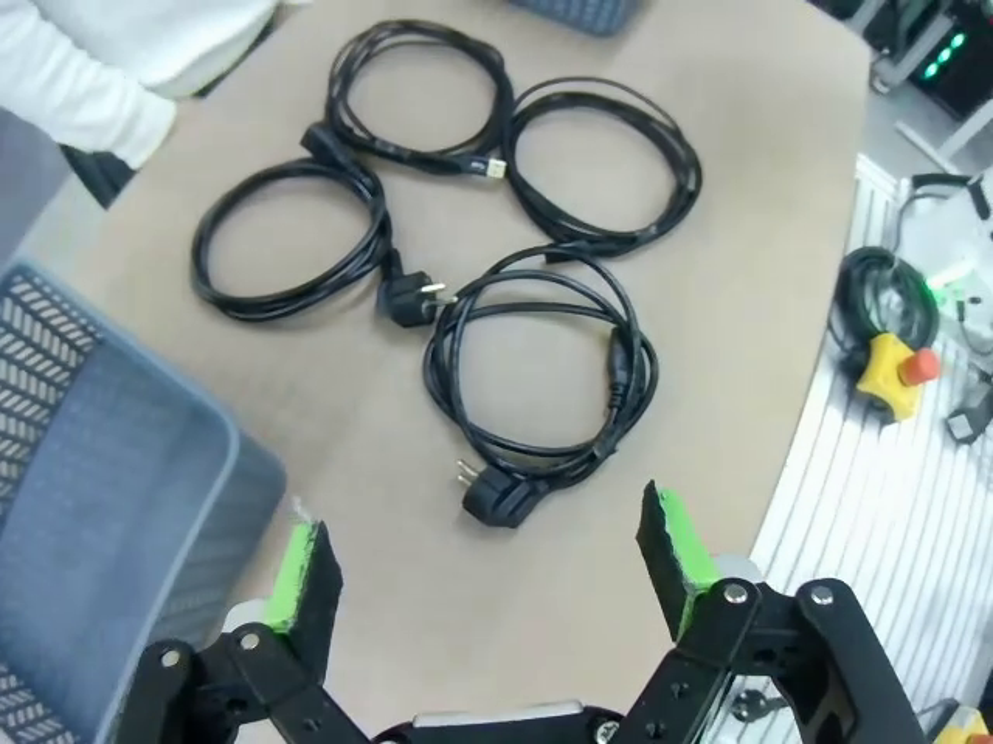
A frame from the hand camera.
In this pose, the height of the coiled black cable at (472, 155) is 3 centimeters.
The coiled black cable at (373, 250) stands 2 centimeters high.
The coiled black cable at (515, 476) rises 3 centimeters from the table.
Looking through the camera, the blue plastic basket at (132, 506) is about 34 centimeters away.
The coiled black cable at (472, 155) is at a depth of 42 centimeters.
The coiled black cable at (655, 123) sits 46 centimeters from the camera.
